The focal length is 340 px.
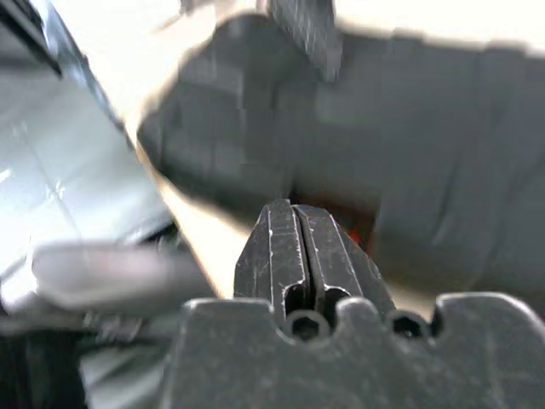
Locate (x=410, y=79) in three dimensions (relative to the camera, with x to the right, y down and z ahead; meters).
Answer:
(0.071, -0.063, 0.171)

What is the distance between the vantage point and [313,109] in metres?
0.16

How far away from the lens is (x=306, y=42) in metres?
0.19

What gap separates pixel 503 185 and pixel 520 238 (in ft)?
0.07

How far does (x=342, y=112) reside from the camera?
0.16 m

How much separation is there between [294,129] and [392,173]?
0.05m

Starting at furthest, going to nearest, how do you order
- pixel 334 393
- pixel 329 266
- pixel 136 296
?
pixel 136 296 → pixel 329 266 → pixel 334 393

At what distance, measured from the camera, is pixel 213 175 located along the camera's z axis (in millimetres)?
151

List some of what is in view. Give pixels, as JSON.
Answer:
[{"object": "orange latch", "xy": [354, 227]}]

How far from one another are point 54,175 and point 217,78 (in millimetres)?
1450

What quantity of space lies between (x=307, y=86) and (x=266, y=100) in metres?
0.02

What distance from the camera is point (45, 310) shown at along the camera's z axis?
0.33m

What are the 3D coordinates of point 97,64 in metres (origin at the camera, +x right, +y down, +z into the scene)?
(-0.169, -0.136, 0.328)

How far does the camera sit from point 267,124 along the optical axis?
159 millimetres

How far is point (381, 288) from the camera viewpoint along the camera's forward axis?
0.06m

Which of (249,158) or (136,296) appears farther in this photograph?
(136,296)

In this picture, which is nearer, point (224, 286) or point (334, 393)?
point (334, 393)

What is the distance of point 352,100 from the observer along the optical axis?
0.541 feet
